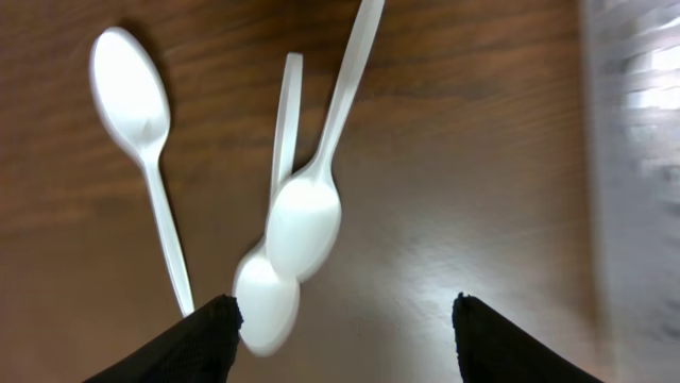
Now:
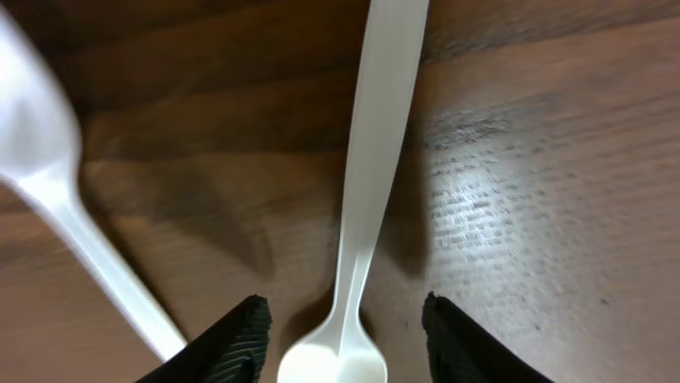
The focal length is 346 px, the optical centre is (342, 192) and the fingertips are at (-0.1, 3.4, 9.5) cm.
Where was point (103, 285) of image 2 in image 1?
[159, 234]
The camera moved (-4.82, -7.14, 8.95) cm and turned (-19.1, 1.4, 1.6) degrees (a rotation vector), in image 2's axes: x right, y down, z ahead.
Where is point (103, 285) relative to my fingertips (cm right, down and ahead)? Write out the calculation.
Match in image 1: (159, 234)
Lens distortion: small
Without the rotation = (159, 234) rotated by (19.1, -1.4, -1.6) degrees = (145, 123)
Shift in y = 123 − 285 = -162 px
Pixels from centre = 123 − 192 = -69 px
Depth = (focal length × move down − pixels from centre × move ahead) / shift = (346 × (-7.14) − (-69) × 8.95) / (-162) = (-2470.44 − (-617.55)) / (-162) = -1852.89 / (-162) = 11.4 cm
Right of the camera = (x − centre x) × depth / focal length = (103 − 342) × 11.4 / 346 = -7.9 cm
Down from the camera = (y − centre y) × depth / focal length = (285 − 192) × 11.4 / 346 = 3.1 cm
From the fingertips = (right, down, depth) − fingertips = (-7.9, 3.1, 11.4) − (-0.1, 3.4, 9.5) = (-7.8, -0.3, 1.9) cm
Between the fingers? no
